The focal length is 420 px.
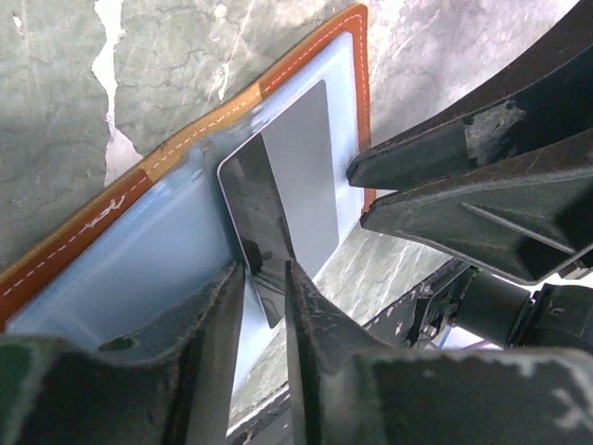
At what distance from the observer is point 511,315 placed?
0.39 m

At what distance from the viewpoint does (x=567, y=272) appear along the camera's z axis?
0.17m

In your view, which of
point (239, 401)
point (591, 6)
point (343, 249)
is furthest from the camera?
point (343, 249)

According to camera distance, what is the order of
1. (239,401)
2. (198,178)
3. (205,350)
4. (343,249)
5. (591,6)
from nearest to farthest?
(205,350), (198,178), (591,6), (239,401), (343,249)

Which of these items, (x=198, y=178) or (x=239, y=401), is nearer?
(x=198, y=178)

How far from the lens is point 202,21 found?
0.364 feet

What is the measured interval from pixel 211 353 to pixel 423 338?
0.34 metres

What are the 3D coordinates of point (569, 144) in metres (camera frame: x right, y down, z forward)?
(0.090, -0.026, 0.140)

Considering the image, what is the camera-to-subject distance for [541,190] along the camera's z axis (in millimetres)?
151

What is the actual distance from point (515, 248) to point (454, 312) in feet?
0.85

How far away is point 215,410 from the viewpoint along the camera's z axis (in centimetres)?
7.9

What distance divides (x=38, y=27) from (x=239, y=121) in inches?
2.41

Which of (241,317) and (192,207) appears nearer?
(192,207)

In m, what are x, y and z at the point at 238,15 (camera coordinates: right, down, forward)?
(-0.017, -0.060, 0.119)

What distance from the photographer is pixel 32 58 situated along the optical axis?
83mm

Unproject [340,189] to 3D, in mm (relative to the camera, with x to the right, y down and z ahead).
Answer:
(20, -15, 190)

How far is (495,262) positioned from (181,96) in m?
0.14

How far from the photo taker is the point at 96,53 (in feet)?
0.30

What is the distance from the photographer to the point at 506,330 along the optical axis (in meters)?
0.39

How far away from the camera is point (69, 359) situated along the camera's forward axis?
0.03 metres

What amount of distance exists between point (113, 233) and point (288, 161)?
6.8 centimetres

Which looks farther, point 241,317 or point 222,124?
point 241,317
